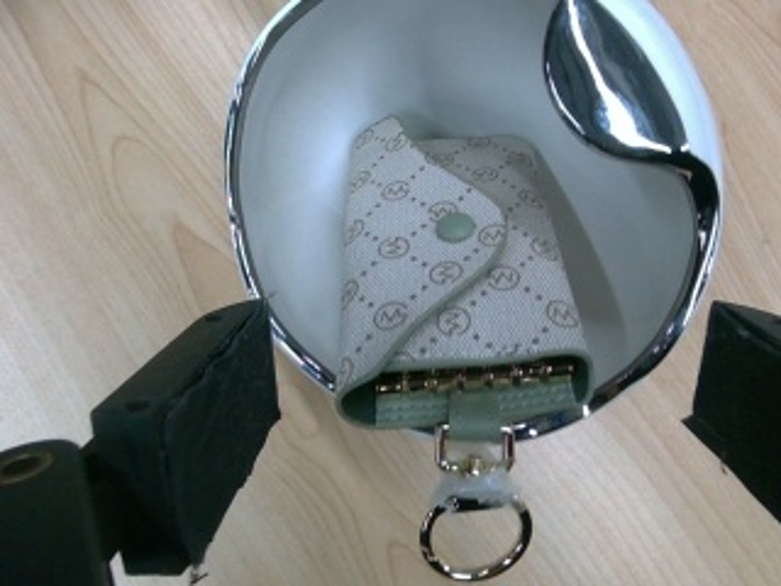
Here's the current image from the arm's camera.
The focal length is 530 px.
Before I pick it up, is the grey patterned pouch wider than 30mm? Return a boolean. true
